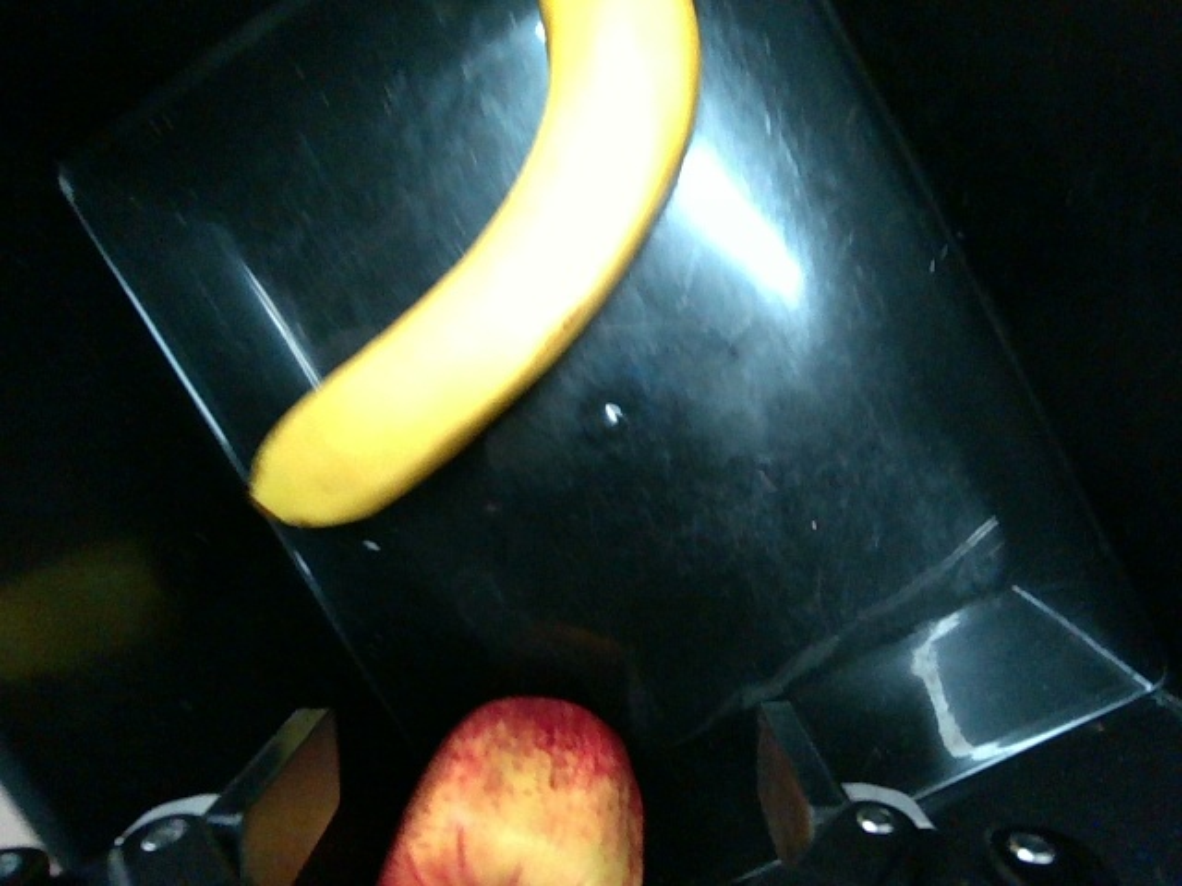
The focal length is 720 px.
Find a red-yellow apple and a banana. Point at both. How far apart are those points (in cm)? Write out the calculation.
Red-yellow apple: at (527, 798), depth ~ 18.1 cm
Banana: at (412, 397), depth ~ 18.4 cm
Gap in the image plane ~ 10.6 cm
Depth gap = 18.4 - 18.1 = 0.3 cm
Total distance = sqrt(gap in the image plane**2 + depth gap**2) = sqrt(10.6**2 + 0.3**2) = 10.6 cm
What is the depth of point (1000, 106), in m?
0.16
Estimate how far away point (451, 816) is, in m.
0.18
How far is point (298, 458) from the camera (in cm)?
19.2
